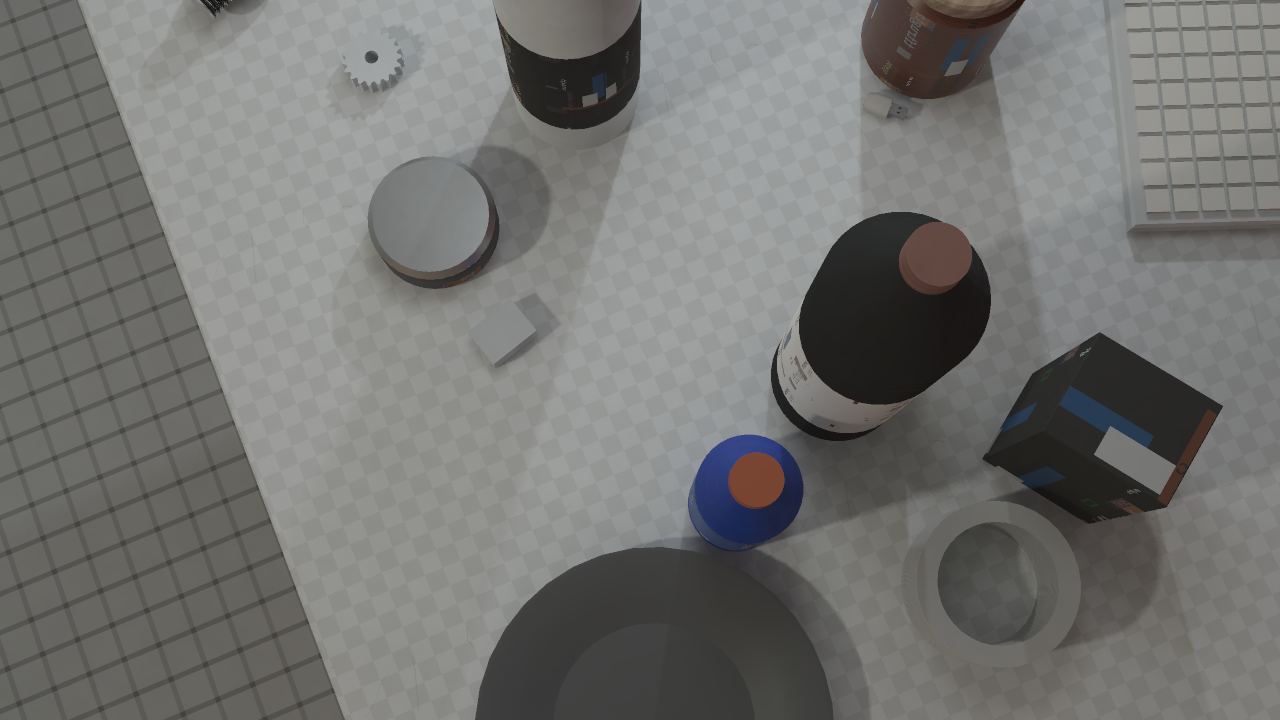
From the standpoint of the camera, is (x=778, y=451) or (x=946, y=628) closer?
(x=778, y=451)

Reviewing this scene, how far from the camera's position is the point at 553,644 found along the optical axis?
0.871 m

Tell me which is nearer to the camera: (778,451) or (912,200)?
(778,451)

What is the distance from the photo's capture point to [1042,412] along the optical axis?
804 mm

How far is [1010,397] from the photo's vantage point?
914 millimetres

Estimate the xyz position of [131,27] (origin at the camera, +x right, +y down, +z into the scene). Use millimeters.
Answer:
(-359, -235, 960)

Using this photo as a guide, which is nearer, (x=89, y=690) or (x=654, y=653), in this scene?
(x=654, y=653)

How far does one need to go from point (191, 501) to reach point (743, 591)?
113.5cm

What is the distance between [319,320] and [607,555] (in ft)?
0.830

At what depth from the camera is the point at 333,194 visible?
938mm

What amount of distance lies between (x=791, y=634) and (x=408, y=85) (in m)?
0.458

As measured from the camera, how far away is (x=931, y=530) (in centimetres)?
85.5

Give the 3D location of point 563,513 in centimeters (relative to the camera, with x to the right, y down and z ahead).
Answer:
(-5.1, 10.1, 89.7)

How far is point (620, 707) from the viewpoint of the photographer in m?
0.870

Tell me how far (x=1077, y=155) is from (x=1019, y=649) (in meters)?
0.347

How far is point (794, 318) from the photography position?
799 mm

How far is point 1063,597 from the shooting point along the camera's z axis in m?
0.842
